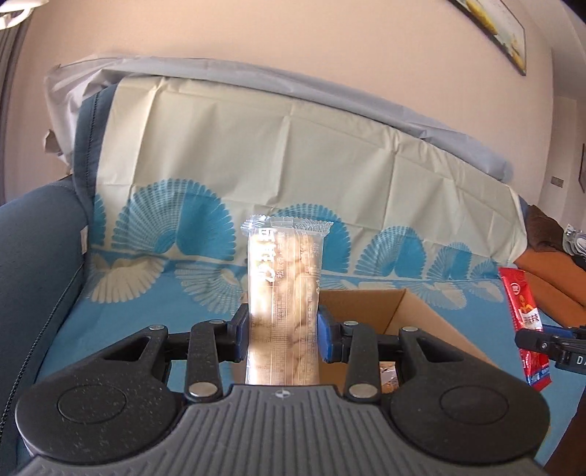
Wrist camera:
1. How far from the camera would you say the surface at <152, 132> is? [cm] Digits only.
47.8
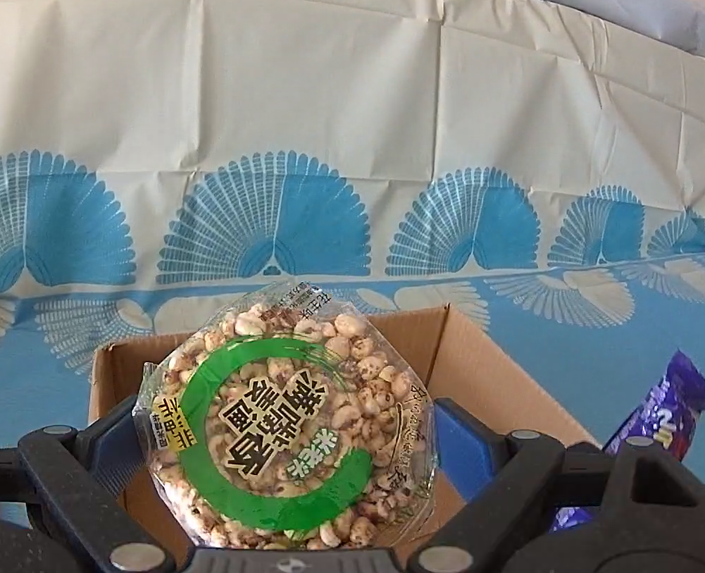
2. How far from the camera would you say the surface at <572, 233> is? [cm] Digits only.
83.1
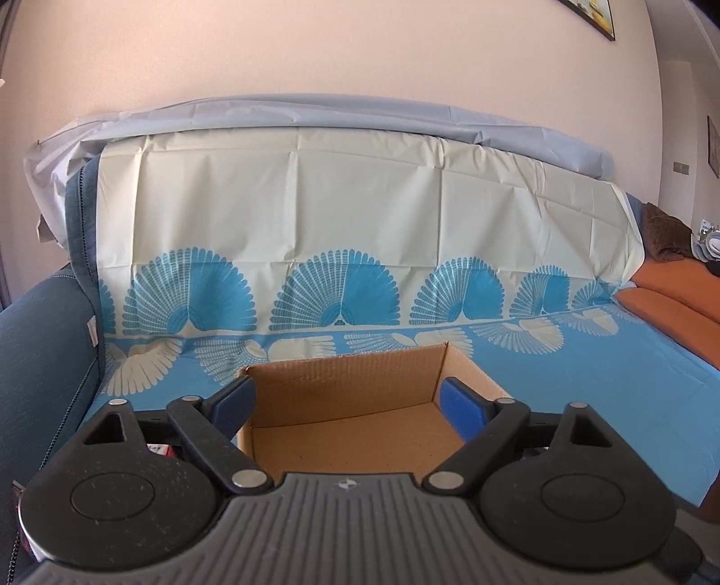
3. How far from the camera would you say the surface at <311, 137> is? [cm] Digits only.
59.7
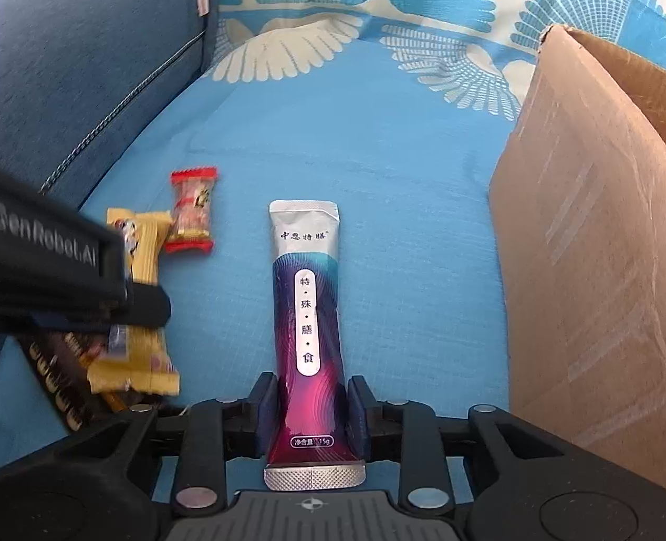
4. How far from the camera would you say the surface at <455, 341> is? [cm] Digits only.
18.5
